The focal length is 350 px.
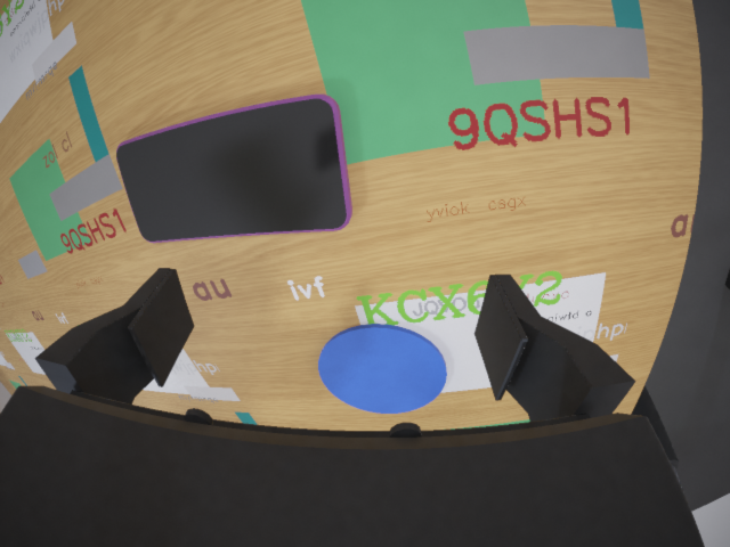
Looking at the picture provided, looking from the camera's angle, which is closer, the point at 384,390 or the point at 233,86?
the point at 233,86

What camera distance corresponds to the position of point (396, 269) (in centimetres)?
19.8

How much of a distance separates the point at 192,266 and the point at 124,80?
0.435 feet

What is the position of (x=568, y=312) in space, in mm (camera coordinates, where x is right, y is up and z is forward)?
(131, -25, 197)

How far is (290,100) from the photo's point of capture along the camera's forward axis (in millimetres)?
148

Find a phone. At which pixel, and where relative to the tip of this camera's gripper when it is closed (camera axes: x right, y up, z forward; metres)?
(241, 173), offset (-0.054, 0.061, 0.072)

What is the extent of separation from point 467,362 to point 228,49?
242 millimetres

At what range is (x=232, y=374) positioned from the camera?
0.275 meters

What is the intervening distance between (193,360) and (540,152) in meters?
0.302

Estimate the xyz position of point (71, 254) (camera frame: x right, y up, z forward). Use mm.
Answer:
(-264, 17, 235)

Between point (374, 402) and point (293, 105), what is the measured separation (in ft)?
0.708

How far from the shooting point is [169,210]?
188 mm

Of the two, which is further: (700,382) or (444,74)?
(700,382)

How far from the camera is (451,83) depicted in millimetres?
141

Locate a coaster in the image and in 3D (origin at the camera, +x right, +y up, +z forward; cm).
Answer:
[382,368], at (1.2, -6.7, 23.8)

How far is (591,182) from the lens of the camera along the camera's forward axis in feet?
0.503

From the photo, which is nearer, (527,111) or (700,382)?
(527,111)

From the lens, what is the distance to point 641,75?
0.117 m

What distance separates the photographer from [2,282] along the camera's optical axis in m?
0.290
